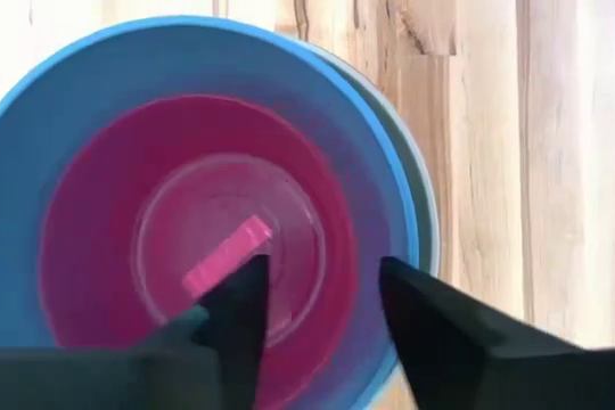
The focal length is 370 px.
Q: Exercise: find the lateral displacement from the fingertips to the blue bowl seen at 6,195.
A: 11.1 centimetres to the left
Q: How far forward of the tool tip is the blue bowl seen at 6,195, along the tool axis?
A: 2.4 centimetres
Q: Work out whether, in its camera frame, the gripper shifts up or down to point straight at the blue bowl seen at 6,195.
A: up
